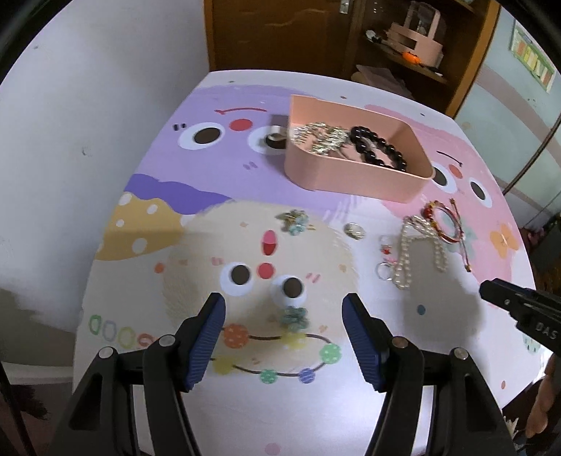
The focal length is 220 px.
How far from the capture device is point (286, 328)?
16.4 centimetres

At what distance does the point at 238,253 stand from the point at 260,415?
140 mm

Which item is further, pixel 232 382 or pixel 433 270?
pixel 433 270

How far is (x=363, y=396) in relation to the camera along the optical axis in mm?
135

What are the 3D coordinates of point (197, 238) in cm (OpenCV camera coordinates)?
(-7.8, 0.9, 20.0)

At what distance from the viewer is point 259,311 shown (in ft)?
0.558

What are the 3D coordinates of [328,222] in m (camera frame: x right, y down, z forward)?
(0.048, -0.006, 0.219)

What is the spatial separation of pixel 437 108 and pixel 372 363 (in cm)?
110.8

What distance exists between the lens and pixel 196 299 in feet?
0.560

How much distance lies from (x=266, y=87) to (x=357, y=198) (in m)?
0.303

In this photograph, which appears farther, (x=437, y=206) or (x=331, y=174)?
(x=437, y=206)

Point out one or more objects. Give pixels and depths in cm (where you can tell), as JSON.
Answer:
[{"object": "little flower earring", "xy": [295, 318], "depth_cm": 16.9}, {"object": "small ring", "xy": [355, 230]}, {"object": "cartoon table mat", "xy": [216, 175], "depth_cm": 24.3}, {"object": "pink tray", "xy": [355, 175], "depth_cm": 21.5}, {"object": "black bead bracelet", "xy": [378, 149]}]

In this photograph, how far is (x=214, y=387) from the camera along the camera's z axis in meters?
0.135

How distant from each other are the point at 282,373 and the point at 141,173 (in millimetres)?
274

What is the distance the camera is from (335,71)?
1.159 metres

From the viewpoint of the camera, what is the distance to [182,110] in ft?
1.068

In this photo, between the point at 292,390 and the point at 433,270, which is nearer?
the point at 292,390

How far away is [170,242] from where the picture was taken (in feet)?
0.644
